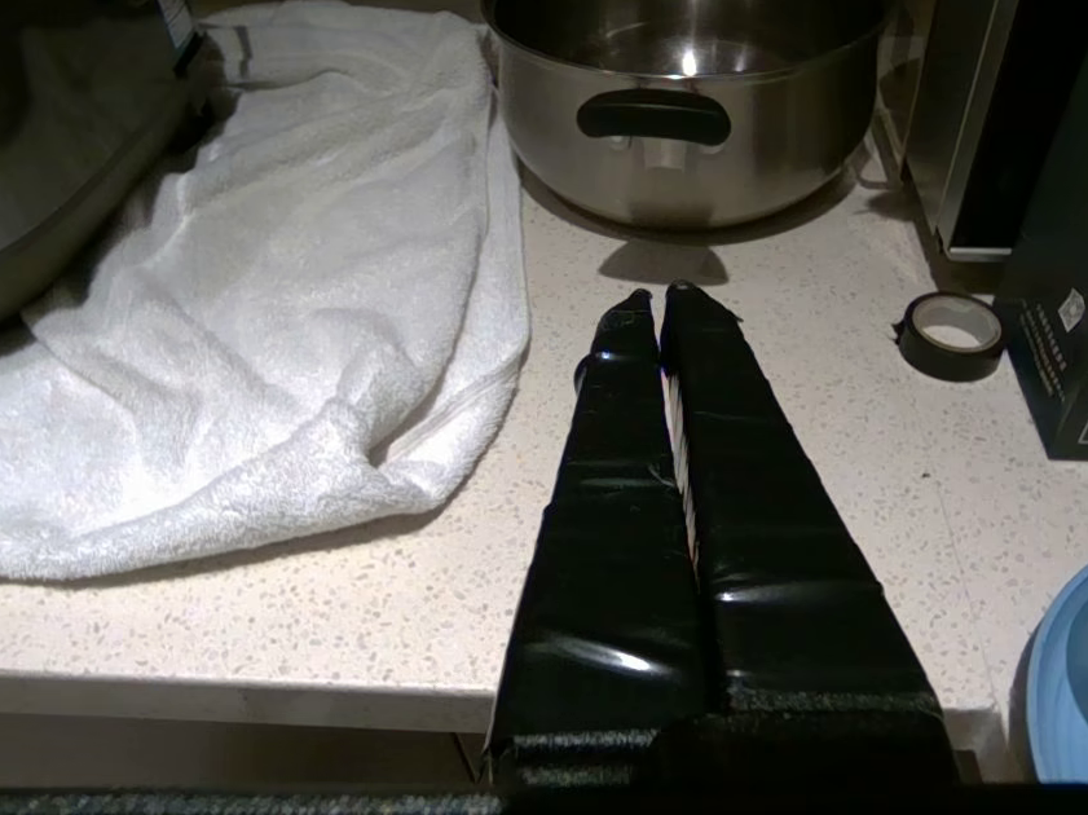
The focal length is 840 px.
distance camera to the tape roll at [952, 338] - 45cm.
width (the tape roll at [952, 338]) - 5cm.
